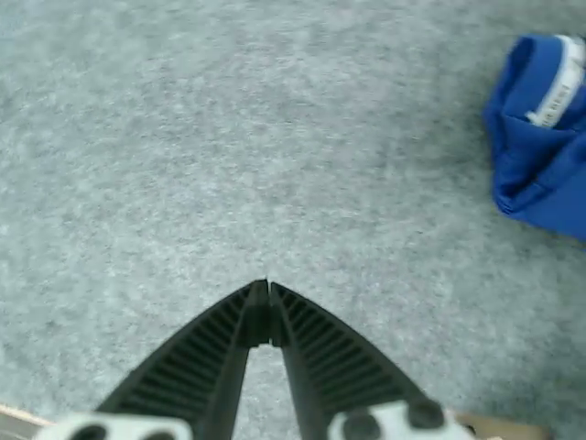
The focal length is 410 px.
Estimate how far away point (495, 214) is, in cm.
24.1
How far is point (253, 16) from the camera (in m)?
0.261
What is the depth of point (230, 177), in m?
0.274
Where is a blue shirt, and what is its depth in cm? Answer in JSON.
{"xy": [536, 165], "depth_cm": 21.3}
